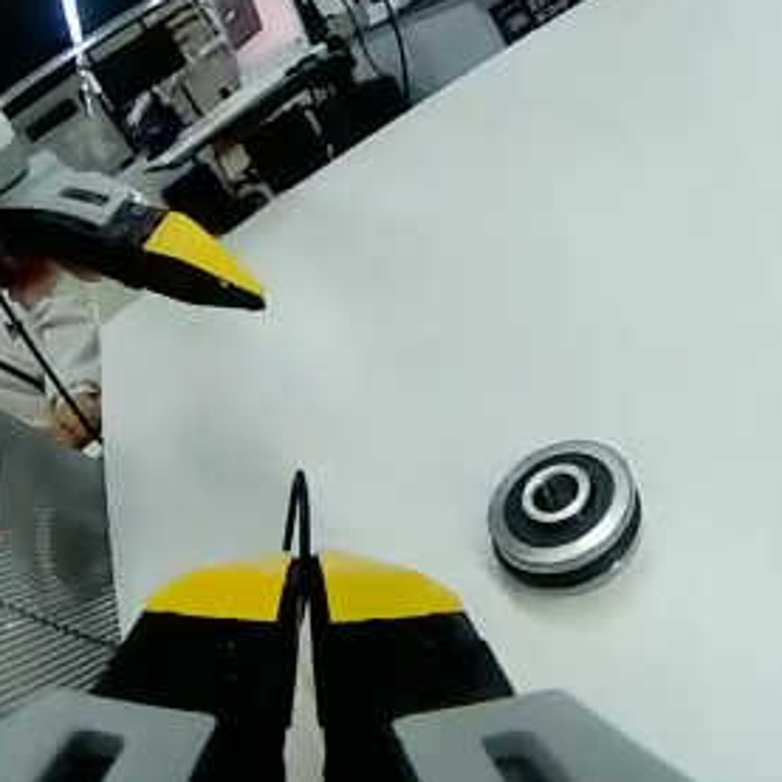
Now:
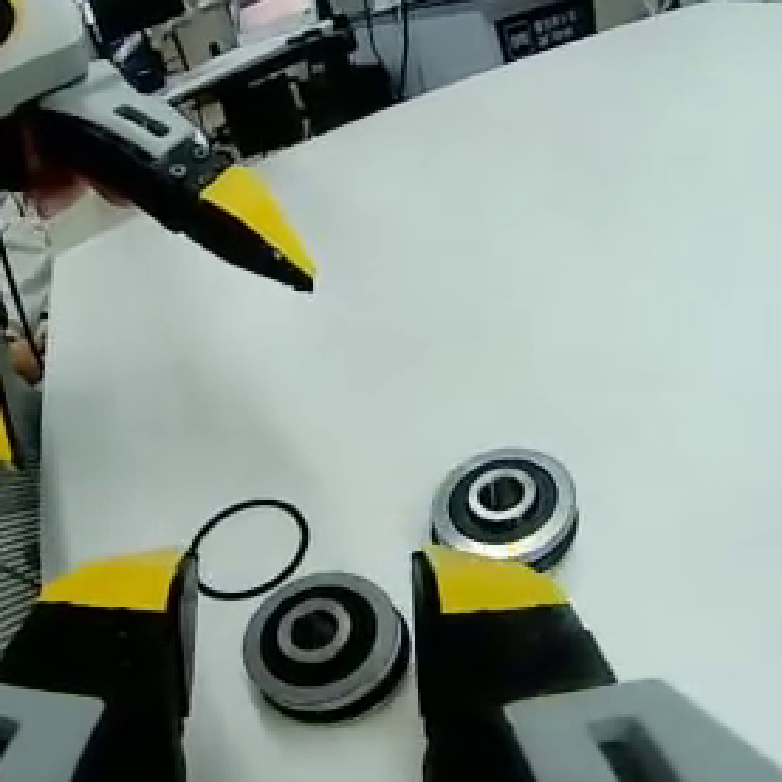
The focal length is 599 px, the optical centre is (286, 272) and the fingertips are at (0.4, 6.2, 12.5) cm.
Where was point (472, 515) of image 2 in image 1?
[529, 519]
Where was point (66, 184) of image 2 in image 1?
[40, 272]
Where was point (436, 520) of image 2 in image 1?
[493, 530]
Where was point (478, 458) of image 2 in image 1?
[529, 459]
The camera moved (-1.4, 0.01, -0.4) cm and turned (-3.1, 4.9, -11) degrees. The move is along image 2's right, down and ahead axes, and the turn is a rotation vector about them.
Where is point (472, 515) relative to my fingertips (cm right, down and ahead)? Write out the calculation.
Match in image 1: (529, 519)
Lens distortion: large, but it mostly cancels out here
With the camera's turn undone = (529, 519) rotated by (3.1, -4.9, 11) degrees = (422, 511)
Parallax in x = 422 − 472 = -50 px
Pixels from centre = 422 − 286 = 136 px
Depth = (focal length × move right − pixels from centre × move ahead) ÷ parallax = (599 × (-1.4) − 136 × (-0.4)) ÷ (-50) = (-838.6 − (-54.4)) ÷ (-50) = -784.2 ÷ (-50) = 15.7 cm
Right of the camera ≈ 5.4 cm
Down from the camera ≈ 7.0 cm
From the fingertips = (right, down, depth) − fingertips = (5.4, 7.0, 15.7) − (0.4, 6.2, 12.5) = (5.0, 0.8, 3.2) cm
Is that point where the fingertips would close? no
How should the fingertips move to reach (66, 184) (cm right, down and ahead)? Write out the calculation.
Match in image 1: (40, 272)
Lens distortion: too large to triangulate
Estimated depth ≈ 24.5 cm
Right of the camera ≈ -9.5 cm
Down from the camera ≈ -3.8 cm
From the fingertips = (right, down, depth) − fingertips = (-9.5, -3.8, 24.5) − (0.4, 6.2, 12.5) = (-9.9, -10.0, 12.0) cm
Is that point where the fingertips would close? no
